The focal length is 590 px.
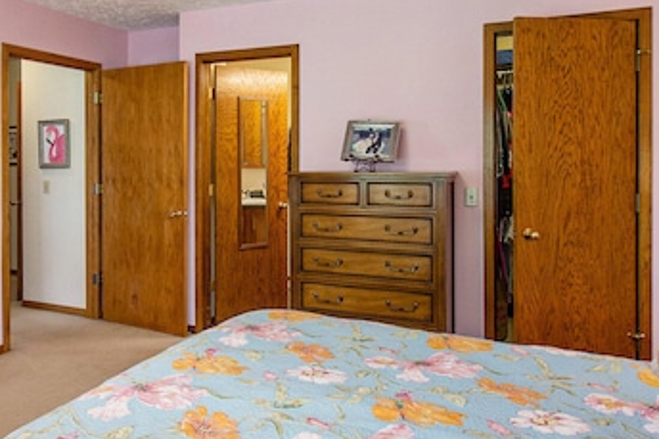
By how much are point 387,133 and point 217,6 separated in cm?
165

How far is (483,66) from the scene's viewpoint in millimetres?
3744

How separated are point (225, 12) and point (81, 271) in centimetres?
257

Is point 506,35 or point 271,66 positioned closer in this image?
point 506,35

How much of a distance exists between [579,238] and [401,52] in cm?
155

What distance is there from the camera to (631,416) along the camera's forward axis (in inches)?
64.4

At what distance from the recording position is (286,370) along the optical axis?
1839mm

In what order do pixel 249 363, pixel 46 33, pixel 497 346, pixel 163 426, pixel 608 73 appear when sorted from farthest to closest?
pixel 46 33, pixel 608 73, pixel 497 346, pixel 249 363, pixel 163 426

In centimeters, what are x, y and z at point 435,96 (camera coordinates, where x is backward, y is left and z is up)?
(-386, -66, 80)

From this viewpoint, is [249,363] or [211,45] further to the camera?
[211,45]

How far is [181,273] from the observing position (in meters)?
4.51

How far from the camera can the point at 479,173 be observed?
3.80 meters

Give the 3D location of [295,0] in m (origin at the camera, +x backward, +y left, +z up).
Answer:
(-4.11, 0.25, 1.57)

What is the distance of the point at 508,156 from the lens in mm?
4146

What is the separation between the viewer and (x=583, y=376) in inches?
76.5

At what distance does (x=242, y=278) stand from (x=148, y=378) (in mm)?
3182

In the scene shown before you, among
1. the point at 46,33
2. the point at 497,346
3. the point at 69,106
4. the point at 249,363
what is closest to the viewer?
the point at 249,363

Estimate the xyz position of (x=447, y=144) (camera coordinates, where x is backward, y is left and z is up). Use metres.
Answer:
(-3.86, -0.73, 0.49)

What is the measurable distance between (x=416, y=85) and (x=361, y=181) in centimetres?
82

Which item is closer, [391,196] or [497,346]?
[497,346]

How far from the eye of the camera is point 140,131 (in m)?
4.54

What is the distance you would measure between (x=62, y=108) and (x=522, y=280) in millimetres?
3959

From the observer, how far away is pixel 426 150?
154 inches
